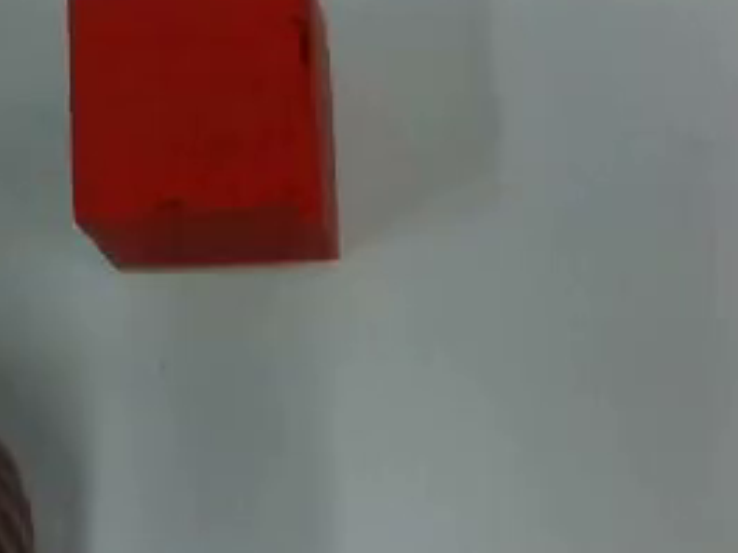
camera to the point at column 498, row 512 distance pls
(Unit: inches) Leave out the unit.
13.8
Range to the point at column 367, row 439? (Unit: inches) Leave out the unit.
14.0
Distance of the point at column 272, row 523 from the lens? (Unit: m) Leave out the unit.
0.353
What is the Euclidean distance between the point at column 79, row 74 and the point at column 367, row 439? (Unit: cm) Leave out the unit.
9.7
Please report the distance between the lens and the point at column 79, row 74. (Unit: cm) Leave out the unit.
32.8
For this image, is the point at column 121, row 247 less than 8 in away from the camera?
no
